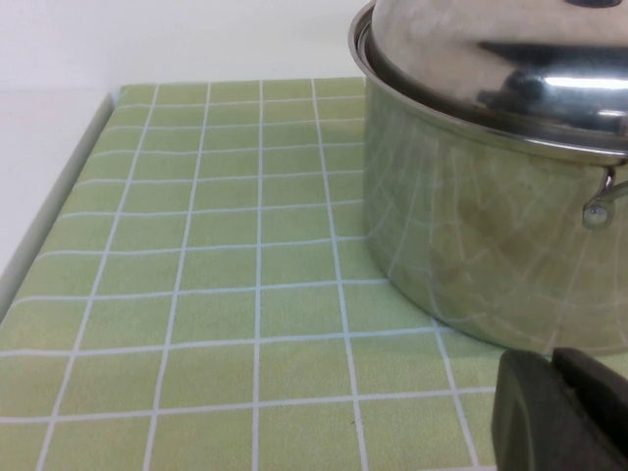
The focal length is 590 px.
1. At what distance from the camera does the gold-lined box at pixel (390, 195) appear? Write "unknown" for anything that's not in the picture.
unknown
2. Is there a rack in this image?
Nope
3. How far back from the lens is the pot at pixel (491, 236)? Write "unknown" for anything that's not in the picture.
Roughly 26.0 centimetres
